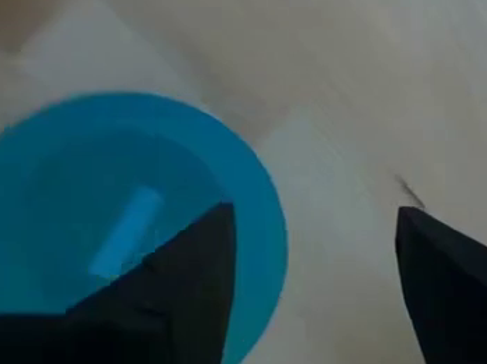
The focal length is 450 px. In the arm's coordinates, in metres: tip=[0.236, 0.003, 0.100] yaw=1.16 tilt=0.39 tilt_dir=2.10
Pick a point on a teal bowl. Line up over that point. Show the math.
Teal bowl: pixel (99, 223)
Spot straight below the gripper: (238, 177)
Error right in the picture ≈ -0.061 m
Error up in the picture ≈ -0.019 m
Picture right, in the arm's axes = (cos(yaw), sin(yaw)) = (cos(1.16), sin(1.16)) = (0.399, 0.917)
Picture up, in the arm's axes = (-sin(yaw), cos(yaw)) = (-0.917, 0.399)
Move = error right · picture right + error up · picture up = -0.061 · (0.399, 0.917) + (-0.019) · (-0.917, 0.399) = (-0.007, -0.064) m
Goal = tip + move = (0.236, 0.003) + (-0.007, -0.064) = (0.229, -0.061) m
Distance to move = √((-0.007)² + (-0.064)²) = 0.064 m
Lined up before moving (within 0.02 m)? 0.064 ≥ 0.02, so no
